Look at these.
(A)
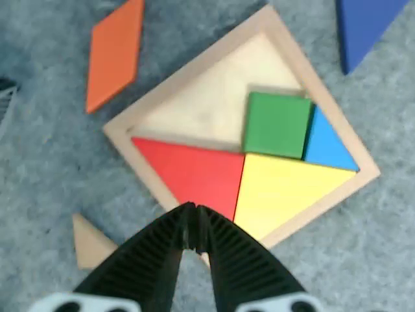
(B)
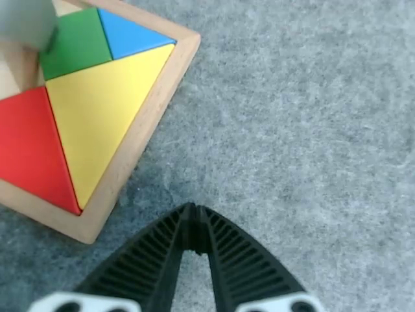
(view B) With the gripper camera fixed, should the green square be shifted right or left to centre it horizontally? right
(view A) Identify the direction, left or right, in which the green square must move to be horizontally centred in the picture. left
